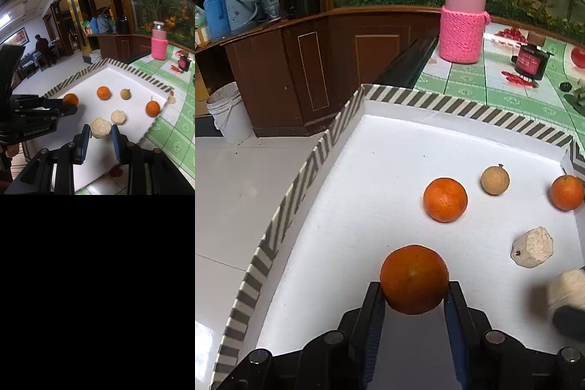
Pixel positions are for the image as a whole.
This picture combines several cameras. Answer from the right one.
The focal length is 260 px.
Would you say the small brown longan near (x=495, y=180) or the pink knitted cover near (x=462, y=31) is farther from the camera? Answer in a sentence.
Given the small brown longan near (x=495, y=180) and the pink knitted cover near (x=462, y=31), the farther one from the lens is the pink knitted cover.

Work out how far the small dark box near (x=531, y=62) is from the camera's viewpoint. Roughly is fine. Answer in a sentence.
The depth of the small dark box near (x=531, y=62) is 365mm.

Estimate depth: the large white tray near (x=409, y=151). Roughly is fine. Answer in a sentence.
The estimated depth of the large white tray near (x=409, y=151) from the camera is 227mm.

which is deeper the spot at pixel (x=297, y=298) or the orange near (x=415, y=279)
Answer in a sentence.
Out of the spot at pixel (x=297, y=298) and the orange near (x=415, y=279), the one further from the camera is the spot at pixel (x=297, y=298).

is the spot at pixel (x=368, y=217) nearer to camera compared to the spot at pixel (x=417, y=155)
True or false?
True

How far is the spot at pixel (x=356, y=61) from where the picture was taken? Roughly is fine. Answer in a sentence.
The distance from the camera to the spot at pixel (x=356, y=61) is 1267mm.

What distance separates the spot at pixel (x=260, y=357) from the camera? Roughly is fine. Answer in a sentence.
The distance between the camera and the spot at pixel (x=260, y=357) comes out to 63mm.

